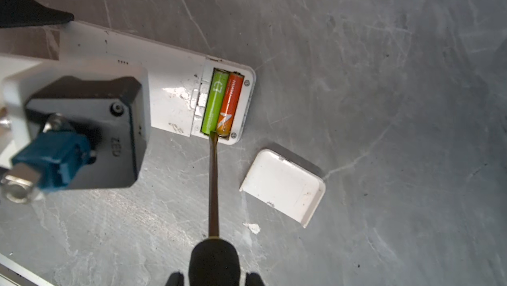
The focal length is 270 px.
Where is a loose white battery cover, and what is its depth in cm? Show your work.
Position in the image: (284, 186)
Endpoints: (250, 167), (317, 205)
Apparent size = sqrt((317 - 250)^2 + (205 - 167)^2) = 77 px
True size ≈ 5.9 cm
Depth = focal length * true size / apparent size = 270 * 5.9 / 77 = 20.7 cm
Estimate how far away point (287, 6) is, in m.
0.201
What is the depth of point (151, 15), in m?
0.208
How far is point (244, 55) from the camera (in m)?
0.206
